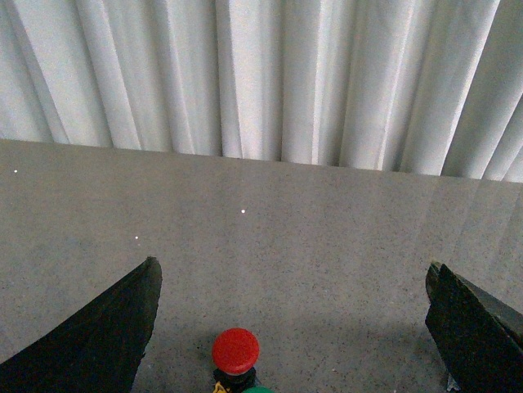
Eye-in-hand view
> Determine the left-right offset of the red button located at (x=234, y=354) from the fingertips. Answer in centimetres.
left by 3.0 cm
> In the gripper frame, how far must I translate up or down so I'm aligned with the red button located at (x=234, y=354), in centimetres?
down by 16.3 cm
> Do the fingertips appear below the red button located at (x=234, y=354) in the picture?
no
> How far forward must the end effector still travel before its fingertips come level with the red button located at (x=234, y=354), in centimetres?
roughly 8.5 cm
